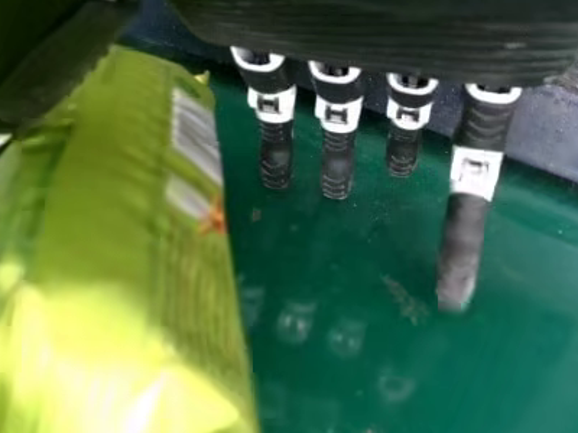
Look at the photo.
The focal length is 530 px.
The camera depth at pixel x=244, y=272 is 14.3 centimeters.
The camera depth at pixel x=571, y=295 is 14.9 centimeters.
The camera depth at pixel x=353, y=197 is 17.6 centimeters.
The camera depth at pixel x=379, y=325 is 13.2 centimeters.
The camera depth at pixel x=429, y=401 is 11.4 centimeters.
The camera depth at pixel x=415, y=380 is 11.9 centimeters.
The camera sees pixel x=398, y=267 at a depth of 15.1 centimeters.
